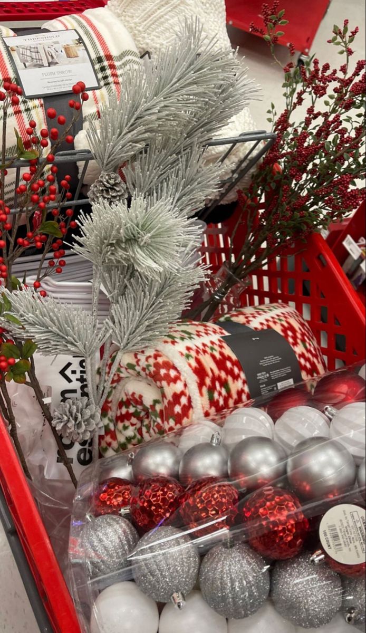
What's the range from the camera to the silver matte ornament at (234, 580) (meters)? 0.772 meters
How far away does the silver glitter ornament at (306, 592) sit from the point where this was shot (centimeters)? 77.7 centimeters
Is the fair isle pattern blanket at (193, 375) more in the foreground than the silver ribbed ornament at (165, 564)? no
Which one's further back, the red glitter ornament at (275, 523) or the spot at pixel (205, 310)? the spot at pixel (205, 310)
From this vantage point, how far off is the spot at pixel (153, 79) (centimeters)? 92.9 centimeters
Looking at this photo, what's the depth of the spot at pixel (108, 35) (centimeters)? 113.4 centimeters
